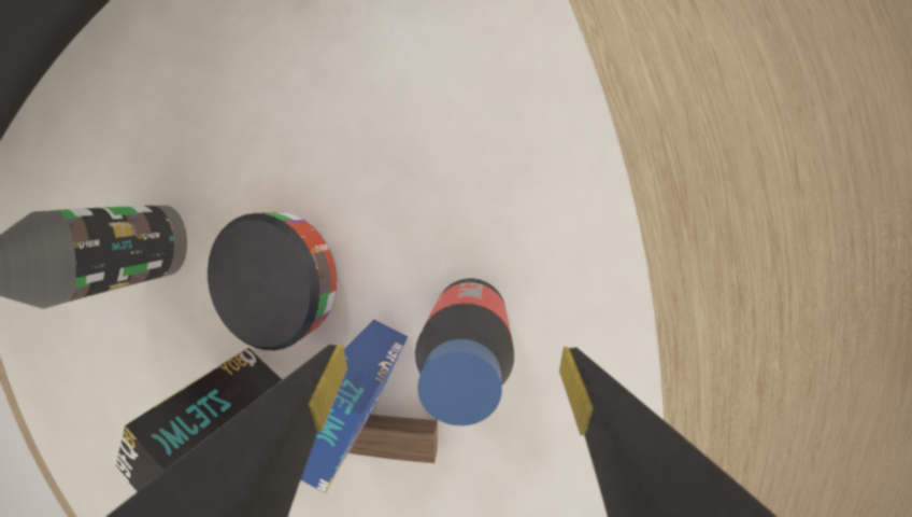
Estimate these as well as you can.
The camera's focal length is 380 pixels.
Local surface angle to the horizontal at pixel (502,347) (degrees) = 67
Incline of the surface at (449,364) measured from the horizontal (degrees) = 0
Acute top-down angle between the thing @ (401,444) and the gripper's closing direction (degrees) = 1
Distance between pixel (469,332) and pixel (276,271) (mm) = 123
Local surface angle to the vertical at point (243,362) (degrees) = 0
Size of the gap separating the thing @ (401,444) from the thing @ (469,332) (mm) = 58
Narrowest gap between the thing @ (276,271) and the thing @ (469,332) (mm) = 63
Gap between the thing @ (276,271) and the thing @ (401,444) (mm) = 58
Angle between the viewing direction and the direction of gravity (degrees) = 9
